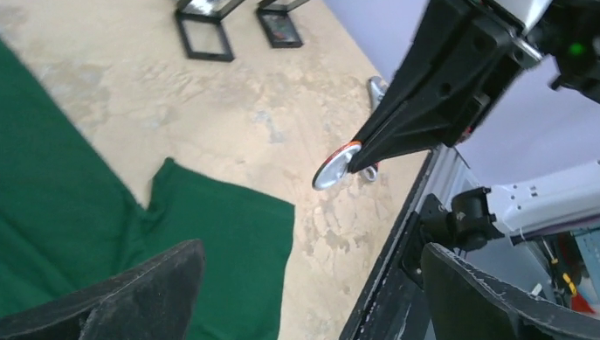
Operator: Which of the spot at pixel x=3, y=89 and the spot at pixel x=152, y=81 is at the front, depth-wise?
Robot: spot at pixel x=3, y=89
Operator: Which of the spot at pixel x=75, y=13 and the spot at pixel x=236, y=103 is at the front, depth-wise?
Robot: spot at pixel x=75, y=13
Operator: Which of the spot at pixel x=502, y=209 and the spot at pixel x=367, y=203 is at the front, depth-wise?
Robot: spot at pixel x=502, y=209
Operator: Tell me the distance between the camera and the spot at pixel x=339, y=238. Answer in centimetres. Digits only.
Robot: 55.7
